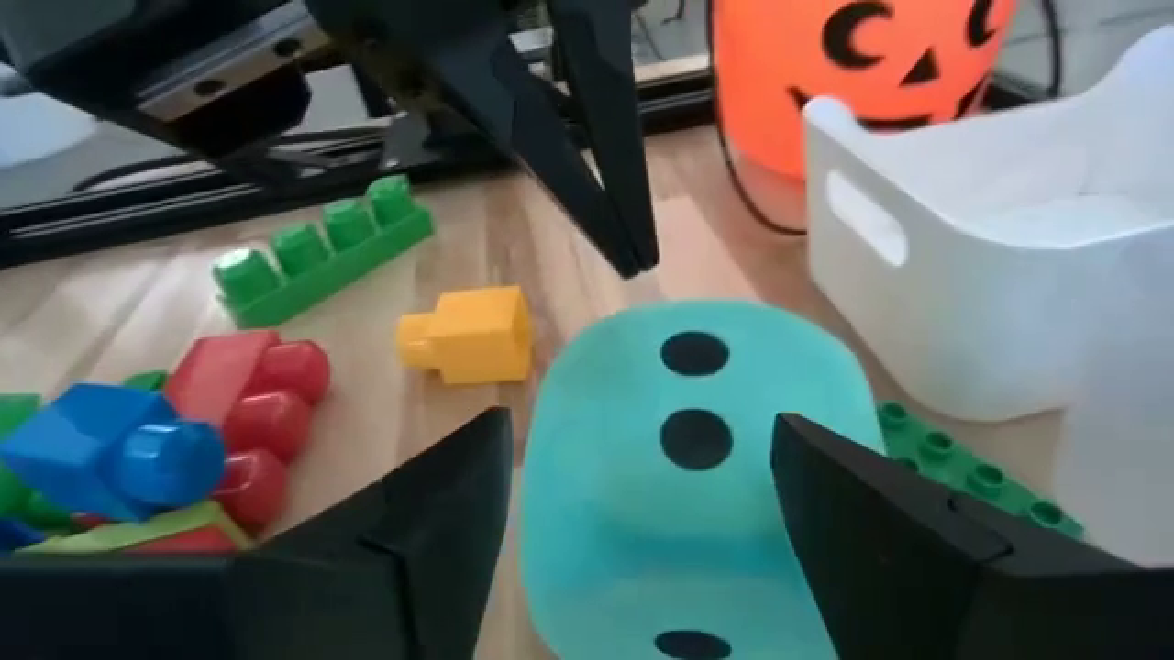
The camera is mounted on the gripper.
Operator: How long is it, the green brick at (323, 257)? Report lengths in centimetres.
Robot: The estimated length of the green brick at (323, 257) is 12.4 centimeters.
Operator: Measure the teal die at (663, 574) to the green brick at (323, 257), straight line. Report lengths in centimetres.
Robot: Between the teal die at (663, 574) and the green brick at (323, 257), the distance is 29.2 centimeters.
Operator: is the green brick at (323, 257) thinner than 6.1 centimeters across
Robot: Yes
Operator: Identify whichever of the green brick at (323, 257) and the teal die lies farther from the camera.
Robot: Comparing the green brick at (323, 257) with the teal die, the object at greater depth is the green brick.
